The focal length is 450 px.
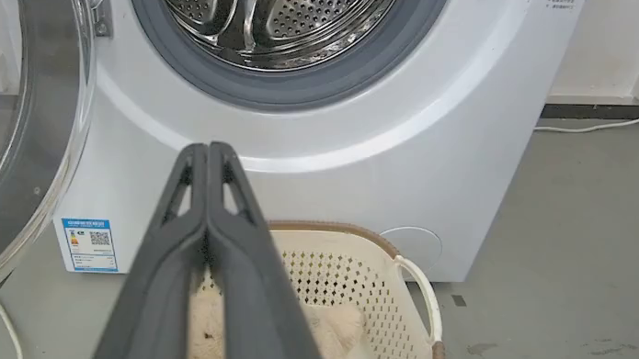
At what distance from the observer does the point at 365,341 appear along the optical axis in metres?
0.66

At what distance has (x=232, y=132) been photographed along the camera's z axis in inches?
21.43

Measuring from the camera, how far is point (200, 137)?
54.0 centimetres

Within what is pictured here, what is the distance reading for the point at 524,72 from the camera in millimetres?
532

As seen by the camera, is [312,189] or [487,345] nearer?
[312,189]

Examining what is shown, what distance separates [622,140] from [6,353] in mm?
1339

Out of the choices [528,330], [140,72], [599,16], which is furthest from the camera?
[599,16]

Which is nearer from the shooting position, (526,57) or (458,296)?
(526,57)

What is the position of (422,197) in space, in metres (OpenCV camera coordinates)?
(0.128, 0.022, 0.629)

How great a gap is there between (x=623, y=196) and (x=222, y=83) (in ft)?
2.92

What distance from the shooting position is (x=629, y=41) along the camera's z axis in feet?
3.84

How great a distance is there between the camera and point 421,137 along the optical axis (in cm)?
56.7

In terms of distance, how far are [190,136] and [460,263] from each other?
43.5 centimetres

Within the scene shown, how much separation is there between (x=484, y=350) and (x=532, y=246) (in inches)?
10.04

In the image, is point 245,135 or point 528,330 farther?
point 528,330

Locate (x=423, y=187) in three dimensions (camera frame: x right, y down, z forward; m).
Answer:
(0.127, 0.009, 0.618)

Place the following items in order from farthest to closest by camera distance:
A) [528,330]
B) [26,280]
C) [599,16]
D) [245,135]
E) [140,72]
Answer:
[599,16] > [528,330] > [26,280] > [245,135] > [140,72]

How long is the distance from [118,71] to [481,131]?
0.43 meters

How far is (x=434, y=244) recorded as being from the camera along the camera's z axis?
69.0 cm

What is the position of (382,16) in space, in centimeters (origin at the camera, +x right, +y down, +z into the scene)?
(7.1, -18.6, 52.4)

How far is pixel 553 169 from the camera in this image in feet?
3.54

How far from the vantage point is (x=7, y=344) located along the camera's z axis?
1.851 feet

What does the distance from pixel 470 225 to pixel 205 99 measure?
398 millimetres
